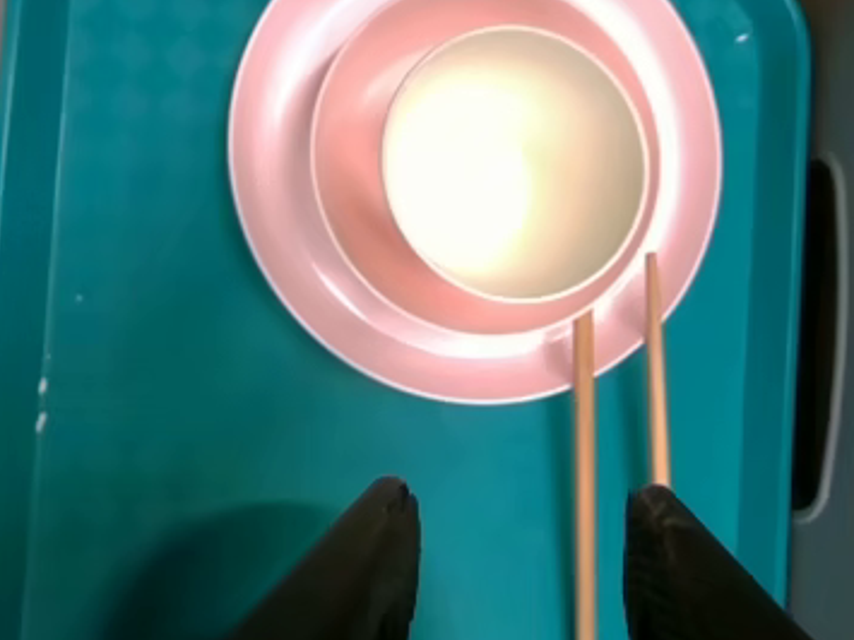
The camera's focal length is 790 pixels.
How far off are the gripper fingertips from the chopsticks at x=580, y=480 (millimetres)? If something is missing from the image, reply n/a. 205 millimetres.
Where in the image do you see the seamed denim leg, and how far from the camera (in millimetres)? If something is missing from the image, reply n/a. n/a
